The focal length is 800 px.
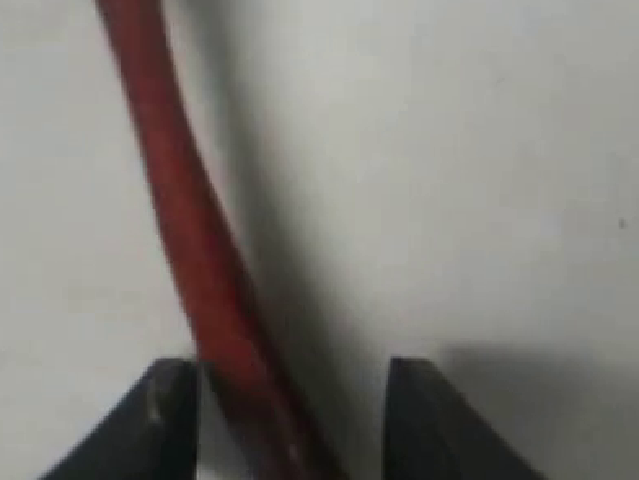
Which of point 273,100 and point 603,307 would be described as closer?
point 273,100

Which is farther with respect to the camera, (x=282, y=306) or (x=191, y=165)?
(x=282, y=306)

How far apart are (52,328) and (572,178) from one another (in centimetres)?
8.5

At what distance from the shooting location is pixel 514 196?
129 millimetres

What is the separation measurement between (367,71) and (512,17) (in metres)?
0.023

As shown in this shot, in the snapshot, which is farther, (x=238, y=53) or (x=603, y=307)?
(x=603, y=307)

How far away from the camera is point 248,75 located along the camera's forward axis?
114 mm

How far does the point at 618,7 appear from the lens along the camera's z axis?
4.78 inches

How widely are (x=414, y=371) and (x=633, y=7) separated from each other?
64 mm

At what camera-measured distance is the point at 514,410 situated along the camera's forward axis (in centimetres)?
14.4

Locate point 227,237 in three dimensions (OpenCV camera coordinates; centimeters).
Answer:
(-1.3, 0.0, 11.7)

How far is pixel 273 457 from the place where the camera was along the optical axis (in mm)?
126

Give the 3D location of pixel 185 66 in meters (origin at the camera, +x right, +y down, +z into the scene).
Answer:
(-0.019, -0.024, 0.112)

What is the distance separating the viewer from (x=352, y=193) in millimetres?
124

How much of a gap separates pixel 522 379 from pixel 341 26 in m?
0.069

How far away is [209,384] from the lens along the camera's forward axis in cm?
13.1

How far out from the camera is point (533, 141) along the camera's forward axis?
12.7 cm

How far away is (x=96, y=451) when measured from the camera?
3.46 inches

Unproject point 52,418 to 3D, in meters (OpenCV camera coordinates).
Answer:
(-0.042, 0.028, 0.128)

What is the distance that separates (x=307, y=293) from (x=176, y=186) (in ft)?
0.102

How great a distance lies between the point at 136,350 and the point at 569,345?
0.073m
